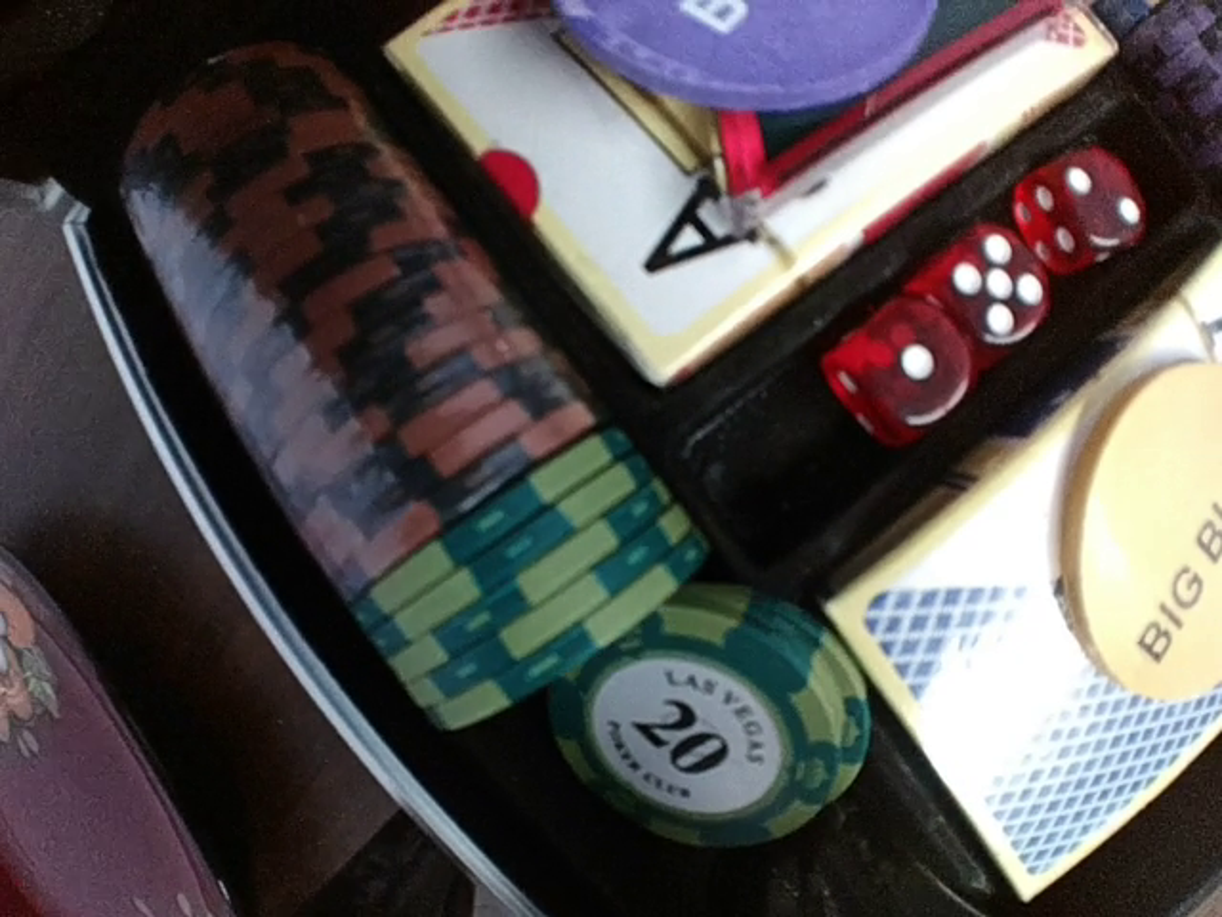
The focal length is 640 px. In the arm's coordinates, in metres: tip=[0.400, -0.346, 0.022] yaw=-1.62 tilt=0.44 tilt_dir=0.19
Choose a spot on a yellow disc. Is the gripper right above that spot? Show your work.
Yellow disc: pixel (1142, 495)
Spot straight below the gripper: (635, 811)
Gap right in the picture ≈ 0.067 m
Gap up in the picture ≈ 0.051 m
Picture right, in the arm's axes = (cos(yaw), sin(yaw)) = (cos(-1.62), sin(-1.62)) = (-0.049, -0.999)
Picture up, in the arm's axes = (-sin(yaw), cos(yaw)) = (0.999, -0.049)
Move = gap right · picture right + gap up · picture up = 0.067 · (-0.049, -0.999) + 0.051 · (0.999, -0.049) = (0.048, -0.069) m
Goal = tip + move = (0.400, -0.346) + (0.048, -0.069) = (0.448, -0.415) m
Length of the move = √(0.048² + (-0.069)²) = 0.084 m
Lined up (within 0.02 m)? 0.084 ≥ 0.02, so no
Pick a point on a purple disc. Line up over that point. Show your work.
Purple disc: pixel (783, 56)
Spot straight below the gripper: (635, 811)
Gap right in the picture ≈ 0.019 m
Gap up in the picture ≈ 0.096 m
Picture right, in the arm's axes = (cos(yaw), sin(yaw)) = (cos(-1.62), sin(-1.62)) = (-0.049, -0.999)
Picture up, in the arm's axes = (-sin(yaw), cos(yaw)) = (0.999, -0.049)
Move = gap right · picture right + gap up · picture up = 0.019 · (-0.049, -0.999) + 0.096 · (0.999, -0.049) = (0.095, -0.024) m
Goal = tip + move = (0.400, -0.346) + (0.095, -0.024) = (0.495, -0.370) m
Length of the move = √(0.095² + (-0.024)²) = 0.098 m
Lined up before moving (within 0.02 m)? 0.098 ≥ 0.02, so no
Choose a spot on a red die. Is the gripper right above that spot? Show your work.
Red die: pixel (902, 371)
Spot straight below the gripper: (635, 811)
Gap right in the picture ≈ 0.035 m
Gap up in the picture ≈ 0.067 m
Picture right, in the arm's axes = (cos(yaw), sin(yaw)) = (cos(-1.62), sin(-1.62)) = (-0.049, -0.999)
Picture up, in the arm's axes = (-sin(yaw), cos(yaw)) = (0.999, -0.049)
Move = gap right · picture right + gap up · picture up = 0.035 · (-0.049, -0.999) + 0.067 · (0.999, -0.049) = (0.065, -0.038) m
Goal = tip + move = (0.400, -0.346) + (0.065, -0.038) = (0.465, -0.384) m
Length of the move = √(0.065² + (-0.038)²) = 0.075 m
Lined up (within 0.02 m)? 0.075 ≥ 0.02, so no
